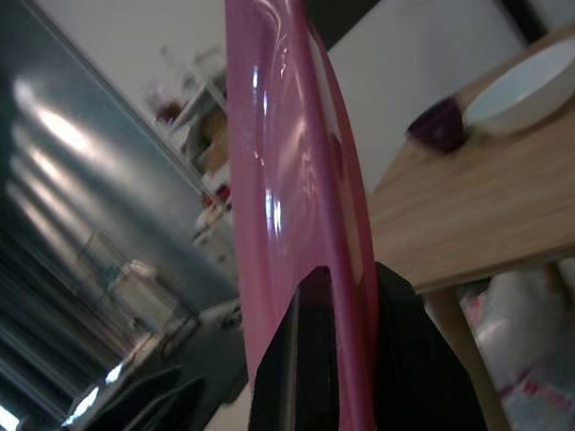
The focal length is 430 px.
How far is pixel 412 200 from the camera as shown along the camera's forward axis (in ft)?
1.987

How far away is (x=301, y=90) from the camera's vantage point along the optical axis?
0.310 ft

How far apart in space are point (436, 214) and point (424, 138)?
0.544 ft

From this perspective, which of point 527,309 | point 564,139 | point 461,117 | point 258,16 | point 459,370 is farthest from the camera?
point 527,309

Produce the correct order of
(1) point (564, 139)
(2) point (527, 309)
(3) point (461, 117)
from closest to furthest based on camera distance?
1. (1) point (564, 139)
2. (3) point (461, 117)
3. (2) point (527, 309)

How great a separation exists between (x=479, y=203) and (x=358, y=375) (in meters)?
0.447

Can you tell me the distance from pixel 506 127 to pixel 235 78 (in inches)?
17.13

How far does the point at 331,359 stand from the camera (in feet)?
0.226

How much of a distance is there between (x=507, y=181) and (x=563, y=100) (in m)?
0.116

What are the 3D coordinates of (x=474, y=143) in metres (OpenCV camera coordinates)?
(0.262, -0.102, 0.597)

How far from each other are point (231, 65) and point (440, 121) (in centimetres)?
49.9

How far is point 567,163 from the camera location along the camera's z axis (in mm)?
400

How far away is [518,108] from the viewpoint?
1.617ft

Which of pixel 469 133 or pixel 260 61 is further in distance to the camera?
pixel 469 133

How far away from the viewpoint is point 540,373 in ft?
2.916

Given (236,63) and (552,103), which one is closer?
(236,63)

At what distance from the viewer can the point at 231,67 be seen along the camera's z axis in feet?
0.630

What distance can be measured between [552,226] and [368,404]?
0.355m

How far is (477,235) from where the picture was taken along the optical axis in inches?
16.90

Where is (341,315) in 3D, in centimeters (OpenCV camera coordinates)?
(0.9, 1.7, 7.5)

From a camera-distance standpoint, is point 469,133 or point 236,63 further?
point 469,133

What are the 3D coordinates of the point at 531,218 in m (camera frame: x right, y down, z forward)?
(0.221, 0.003, 0.383)

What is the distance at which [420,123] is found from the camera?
655 millimetres
